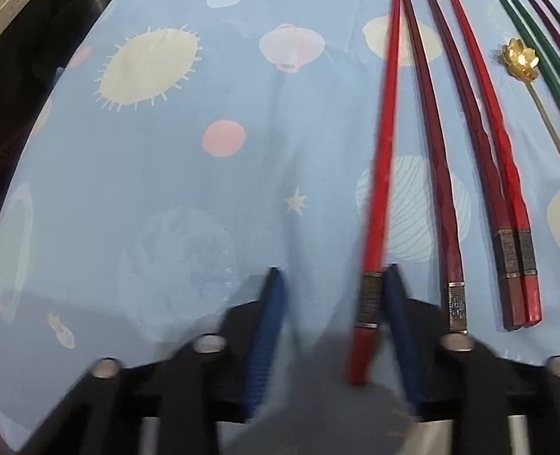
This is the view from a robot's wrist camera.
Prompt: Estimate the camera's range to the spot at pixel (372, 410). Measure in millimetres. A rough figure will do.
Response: 108 mm

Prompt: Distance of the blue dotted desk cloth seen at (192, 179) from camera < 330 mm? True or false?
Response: true

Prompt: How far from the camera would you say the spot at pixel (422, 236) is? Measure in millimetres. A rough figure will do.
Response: 129 mm

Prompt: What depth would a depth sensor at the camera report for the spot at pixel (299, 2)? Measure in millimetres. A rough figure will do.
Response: 186 mm

